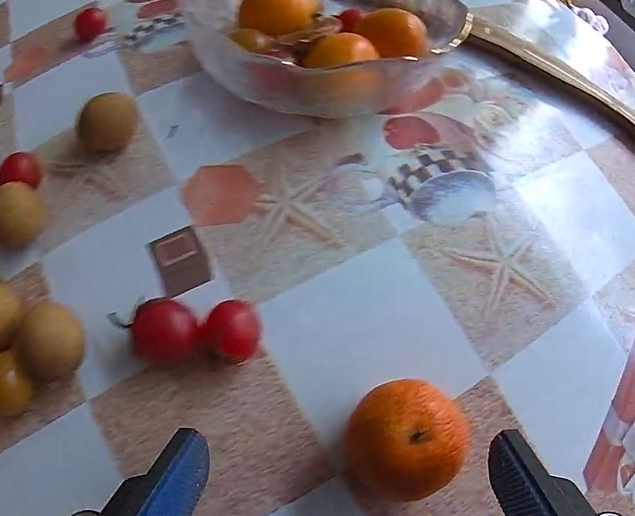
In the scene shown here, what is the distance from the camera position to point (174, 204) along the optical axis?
6.56 inches

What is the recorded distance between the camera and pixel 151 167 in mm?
174

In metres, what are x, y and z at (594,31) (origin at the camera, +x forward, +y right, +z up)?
(0.263, 0.211, 0.189)

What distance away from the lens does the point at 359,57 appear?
0.165 m

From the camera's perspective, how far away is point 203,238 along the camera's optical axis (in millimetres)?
161

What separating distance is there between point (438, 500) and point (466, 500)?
1.1cm

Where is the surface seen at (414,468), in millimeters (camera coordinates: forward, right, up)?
(107, 26, -57)

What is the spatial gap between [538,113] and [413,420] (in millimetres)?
186

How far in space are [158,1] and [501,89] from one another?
0.211m

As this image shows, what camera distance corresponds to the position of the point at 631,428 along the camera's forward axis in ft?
0.459

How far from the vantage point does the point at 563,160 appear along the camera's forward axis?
19.8 cm

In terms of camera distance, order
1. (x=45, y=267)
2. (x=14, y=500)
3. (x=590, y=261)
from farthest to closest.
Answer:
(x=590, y=261)
(x=45, y=267)
(x=14, y=500)

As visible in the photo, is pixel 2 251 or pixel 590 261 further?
pixel 590 261

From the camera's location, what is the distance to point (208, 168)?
0.574 feet

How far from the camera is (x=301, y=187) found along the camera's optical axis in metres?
0.174

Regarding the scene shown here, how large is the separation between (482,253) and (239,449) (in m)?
0.118

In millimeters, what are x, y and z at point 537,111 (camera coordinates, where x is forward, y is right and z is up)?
(212, 119, 85)

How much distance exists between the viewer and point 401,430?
4.34 inches

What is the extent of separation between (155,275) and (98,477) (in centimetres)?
7.5

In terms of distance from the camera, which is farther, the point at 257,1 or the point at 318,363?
the point at 257,1

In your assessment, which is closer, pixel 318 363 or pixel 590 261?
pixel 318 363

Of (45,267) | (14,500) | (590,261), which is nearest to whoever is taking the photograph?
(14,500)

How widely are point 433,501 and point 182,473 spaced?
0.085m
